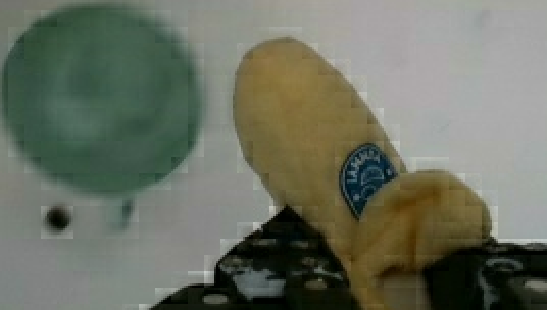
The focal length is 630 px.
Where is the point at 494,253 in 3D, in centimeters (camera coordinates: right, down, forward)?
(4.7, 2.1, 13.8)

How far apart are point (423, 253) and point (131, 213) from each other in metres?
0.326

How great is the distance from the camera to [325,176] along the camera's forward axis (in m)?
0.168

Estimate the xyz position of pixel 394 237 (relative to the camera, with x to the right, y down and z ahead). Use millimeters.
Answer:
(27, 18, 144)

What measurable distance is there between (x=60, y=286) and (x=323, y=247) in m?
0.350

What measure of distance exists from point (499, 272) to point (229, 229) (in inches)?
12.68

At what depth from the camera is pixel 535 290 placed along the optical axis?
4.67 inches

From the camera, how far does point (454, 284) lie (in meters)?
0.146

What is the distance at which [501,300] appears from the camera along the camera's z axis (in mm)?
123

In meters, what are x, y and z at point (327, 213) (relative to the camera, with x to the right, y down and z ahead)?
(0.014, 0.015, 0.162)

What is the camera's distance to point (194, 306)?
106mm

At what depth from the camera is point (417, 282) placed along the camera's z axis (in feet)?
0.474

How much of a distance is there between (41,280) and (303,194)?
328 mm

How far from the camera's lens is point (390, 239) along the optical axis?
5.66 inches

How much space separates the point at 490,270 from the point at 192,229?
32.9 cm

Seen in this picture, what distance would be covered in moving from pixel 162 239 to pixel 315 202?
294 millimetres

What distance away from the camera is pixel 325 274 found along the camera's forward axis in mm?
122

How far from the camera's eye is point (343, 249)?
155 millimetres
